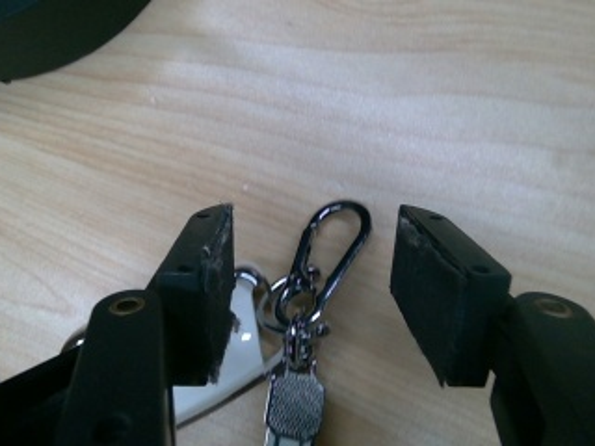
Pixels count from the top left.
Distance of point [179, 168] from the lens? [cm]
Approximately 14.2 centimeters.
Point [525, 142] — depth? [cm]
Roughly 13.9 centimeters from the viewpoint.
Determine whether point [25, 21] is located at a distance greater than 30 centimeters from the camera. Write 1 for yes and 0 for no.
0
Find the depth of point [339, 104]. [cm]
I'd estimate 14.3 centimeters.
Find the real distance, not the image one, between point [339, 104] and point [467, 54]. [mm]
About 48 millimeters, straight-line.
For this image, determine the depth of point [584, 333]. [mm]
64 millimeters.
